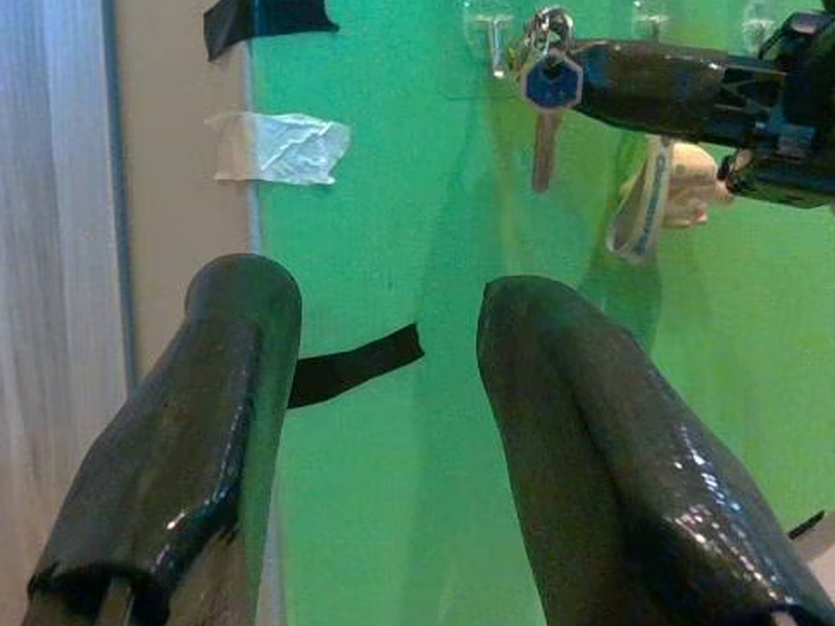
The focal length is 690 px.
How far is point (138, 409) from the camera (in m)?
0.066
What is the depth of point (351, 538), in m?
0.232
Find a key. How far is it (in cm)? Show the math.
Pixel: (552, 85)
Endpoints: (552, 47), (552, 173)
Apparent span = 173 − 47 = 126 px
Real span ≈ 4.4 cm
Depth = focal length × real span / apparent span = 690 × 4.4 / 126 = 24.1 cm
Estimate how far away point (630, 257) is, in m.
0.271
